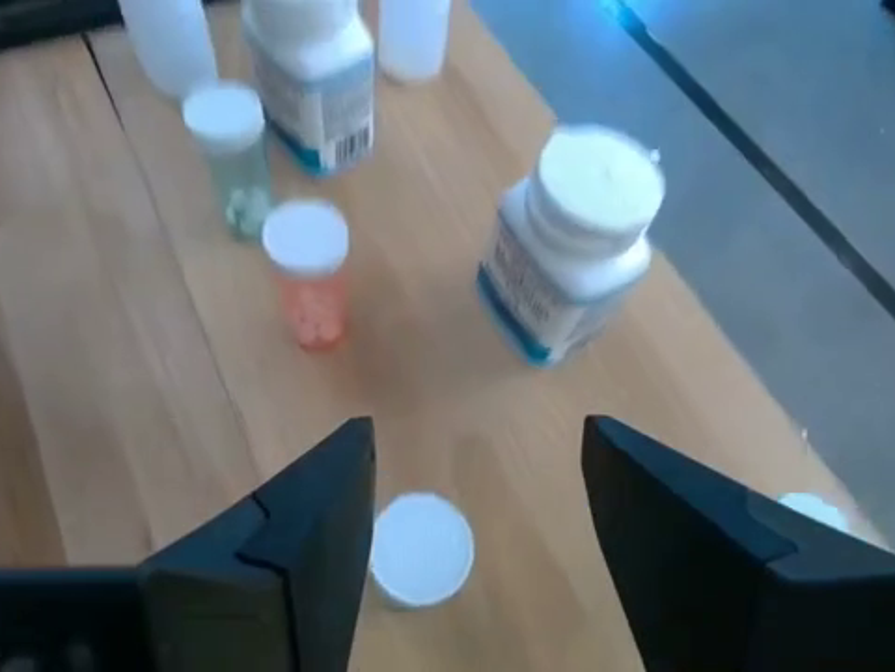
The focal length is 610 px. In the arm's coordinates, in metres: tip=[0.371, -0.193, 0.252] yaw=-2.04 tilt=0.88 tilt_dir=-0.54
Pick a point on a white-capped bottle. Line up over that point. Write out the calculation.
White-capped bottle: at (420, 549)
Where the gripper would land: (454, 508)
Offset right in the image ≈ -0.008 m
Offset up in the image ≈ -0.010 m
Image right, in the arm's axes = (cos(yaw), sin(yaw)) = (cos(-2.04), sin(-2.04)) = (-0.452, -0.892)
Image up, in the arm's axes = (-sin(yaw), cos(yaw)) = (0.892, -0.452)
Move = offset right × image right + offset up × image up = -0.008 × (-0.452, -0.892) + (-0.010) × (0.892, -0.452) = (-0.005, 0.012) m
Goal = tip + move = (0.371, -0.193) + (-0.005, 0.012) = (0.366, -0.181) m
Distance to move = √((-0.005)² + 0.012²) = 0.013 m
Already lined up (within 0.02 m)? 0.013 < 0.02, so yes
